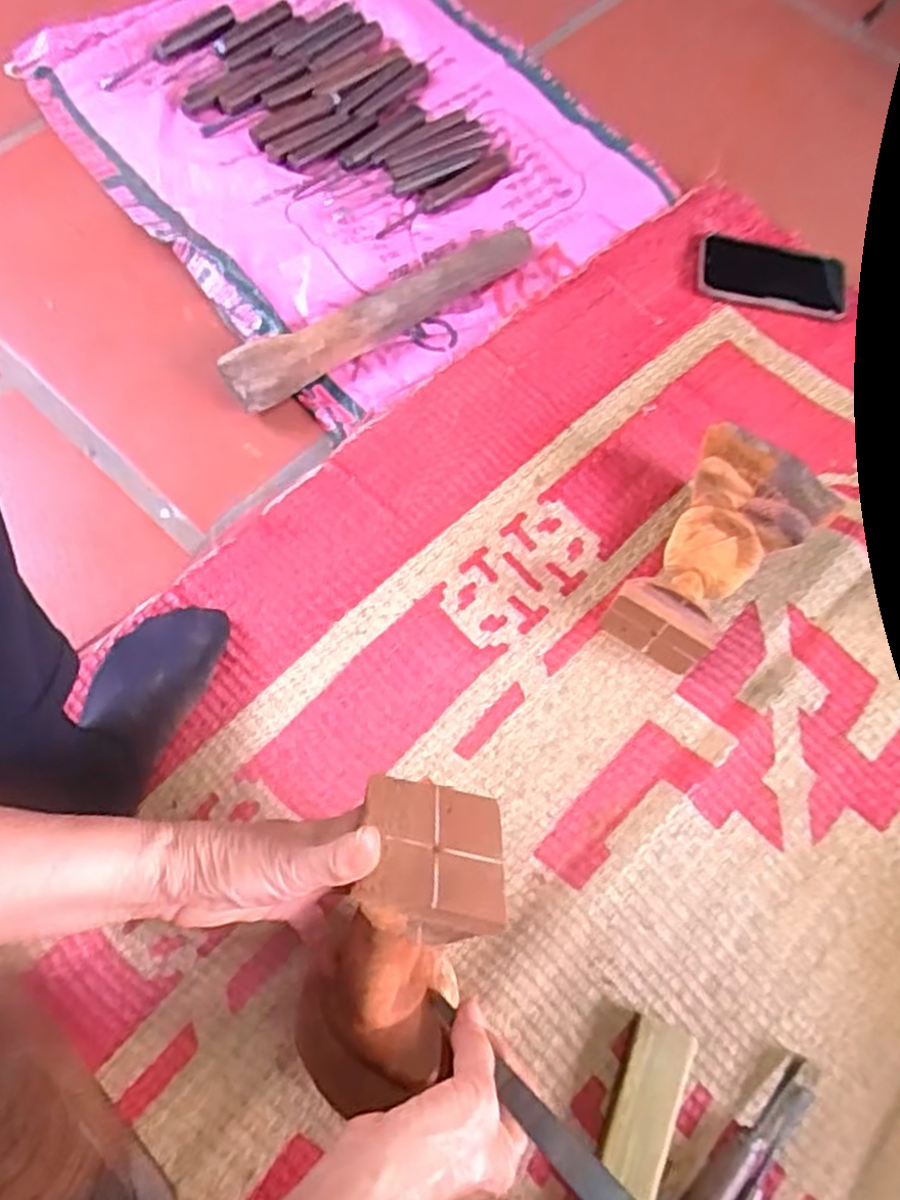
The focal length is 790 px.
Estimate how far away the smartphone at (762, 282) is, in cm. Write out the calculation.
Edge pixels: (696, 263), (845, 291)
Real size parallel to the image plane: about 15.1 cm
Apparent size = sqrt((845 - 696)^2 + (291 - 263)^2) = 152 px
Distance from the camera = focal length * real size / apparent size = 790 * 15.1 / 152 = 78.5 cm
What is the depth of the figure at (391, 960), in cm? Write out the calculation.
Edge pixels: (454, 788), (348, 1120)
Real size parallel to the image plane: about 19.6 cm
Apparent size = sqrt((454 - 348)^2 + (1120 - 788)^2) = 349 px
Distance from the camera = focal length * real size / apparent size = 790 * 19.6 / 349 = 44.4 cm
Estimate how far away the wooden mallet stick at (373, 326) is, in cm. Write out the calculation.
Edge pixels: (230, 390), (532, 240)
Real size parallel to the image plane: about 31.4 cm
Apparent size = sqrt((532 - 230)^2 + (390 - 240)^2) = 337 px
Distance from the camera = focal length * real size / apparent size = 790 * 31.4 / 337 = 73.6 cm
